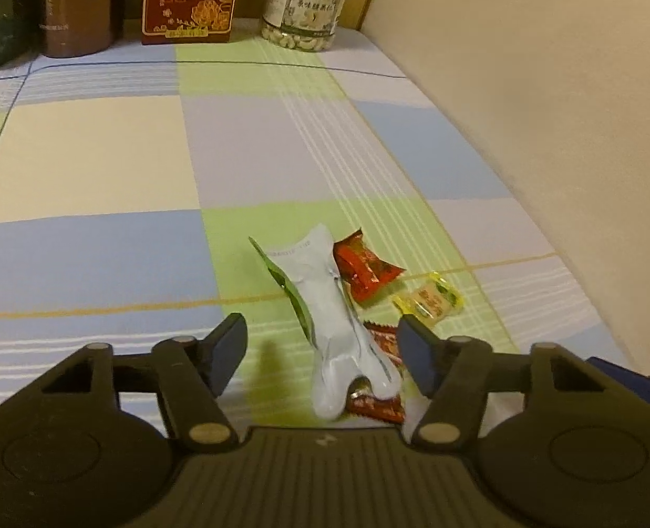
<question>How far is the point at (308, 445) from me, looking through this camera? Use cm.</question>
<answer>6.1 centimetres</answer>
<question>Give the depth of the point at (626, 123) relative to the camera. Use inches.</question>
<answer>9.3 inches</answer>
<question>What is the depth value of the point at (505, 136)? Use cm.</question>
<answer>35.8 centimetres</answer>
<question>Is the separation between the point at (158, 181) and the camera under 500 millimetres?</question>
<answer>Yes</answer>
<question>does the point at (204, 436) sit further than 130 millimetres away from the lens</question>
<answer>No</answer>
